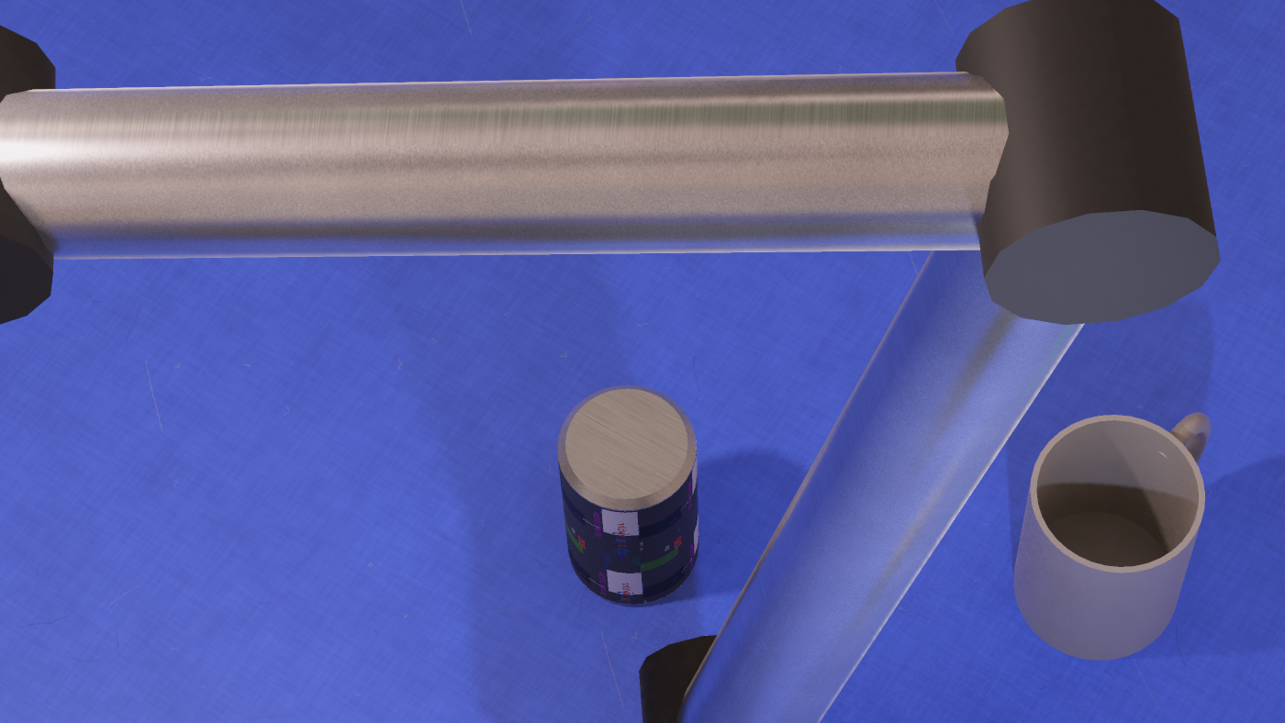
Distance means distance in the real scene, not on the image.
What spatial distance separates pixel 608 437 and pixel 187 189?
54.1 centimetres

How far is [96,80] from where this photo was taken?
1.828 metres

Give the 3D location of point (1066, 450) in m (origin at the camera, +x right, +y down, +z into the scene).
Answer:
(0.204, 0.043, 1.613)

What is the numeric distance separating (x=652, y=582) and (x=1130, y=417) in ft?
0.815

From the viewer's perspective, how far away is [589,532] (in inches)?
63.38

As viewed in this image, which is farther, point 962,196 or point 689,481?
point 689,481

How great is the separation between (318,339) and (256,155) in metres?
0.691

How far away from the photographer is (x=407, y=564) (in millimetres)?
1691

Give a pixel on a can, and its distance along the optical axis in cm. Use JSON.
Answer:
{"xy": [630, 494], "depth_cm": 157.2}

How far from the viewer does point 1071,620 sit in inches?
63.93

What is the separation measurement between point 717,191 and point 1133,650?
681mm

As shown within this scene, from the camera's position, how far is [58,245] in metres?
1.089

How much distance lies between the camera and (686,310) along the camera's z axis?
1.754m

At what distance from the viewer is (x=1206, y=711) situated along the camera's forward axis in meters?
1.645

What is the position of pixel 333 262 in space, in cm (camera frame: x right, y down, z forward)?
(-16.4, -5.2, 177.2)

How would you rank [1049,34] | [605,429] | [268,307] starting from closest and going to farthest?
[1049,34] → [605,429] → [268,307]

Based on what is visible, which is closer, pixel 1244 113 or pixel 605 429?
pixel 605 429

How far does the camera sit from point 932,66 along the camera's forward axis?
181.8 centimetres
